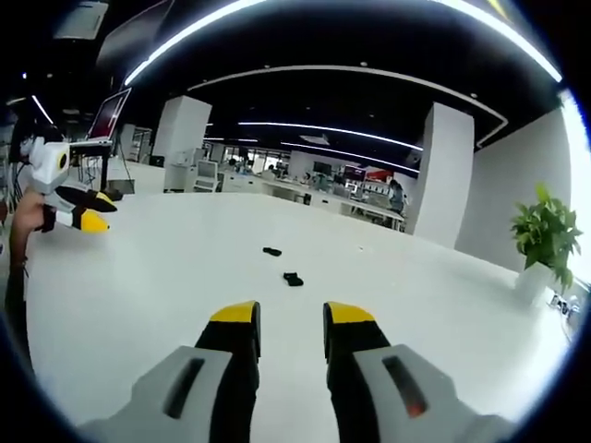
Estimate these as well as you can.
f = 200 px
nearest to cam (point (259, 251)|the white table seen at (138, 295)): the white table seen at (138, 295)
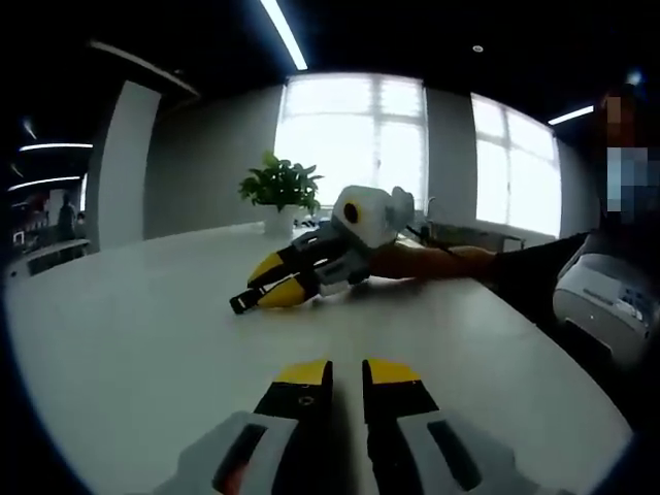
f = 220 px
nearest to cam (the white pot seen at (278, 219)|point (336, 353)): point (336, 353)
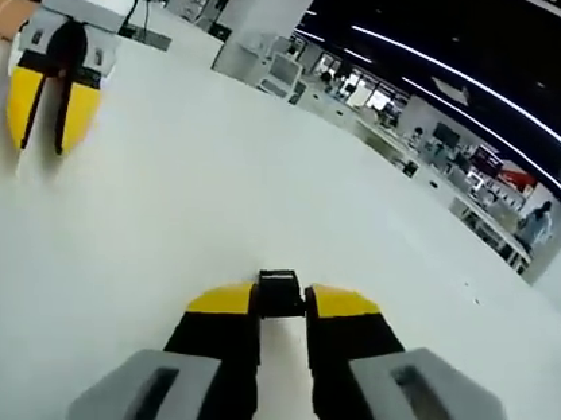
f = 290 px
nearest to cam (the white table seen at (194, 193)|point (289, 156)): the white table seen at (194, 193)
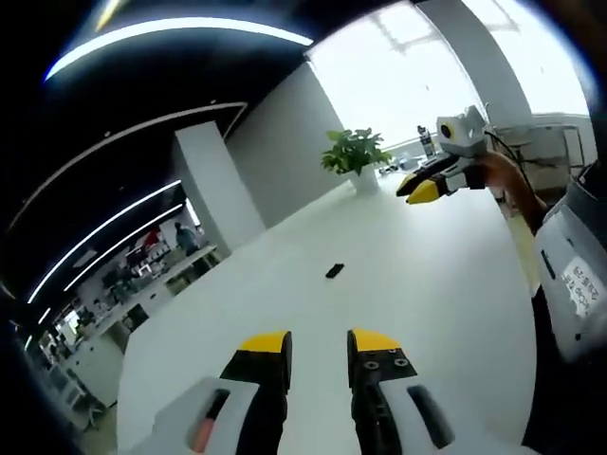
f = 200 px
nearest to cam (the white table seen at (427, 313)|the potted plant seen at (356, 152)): the white table
